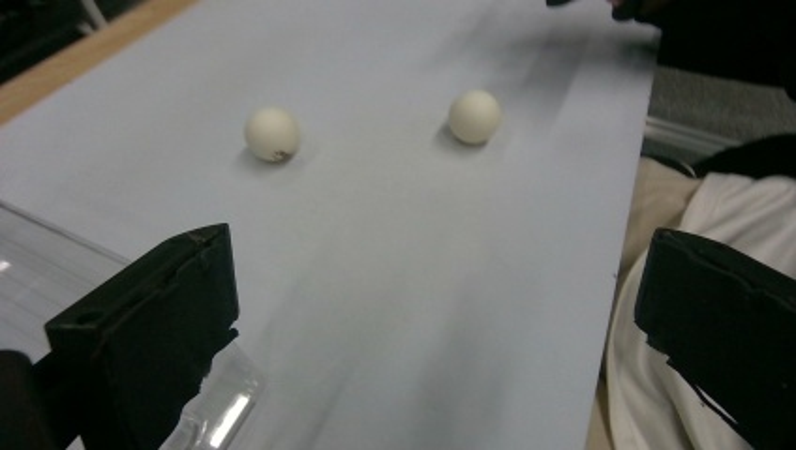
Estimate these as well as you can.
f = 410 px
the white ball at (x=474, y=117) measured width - 3.8 centimetres
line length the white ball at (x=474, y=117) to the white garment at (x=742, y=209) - 23.9 centimetres
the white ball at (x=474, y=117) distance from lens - 30.2 centimetres
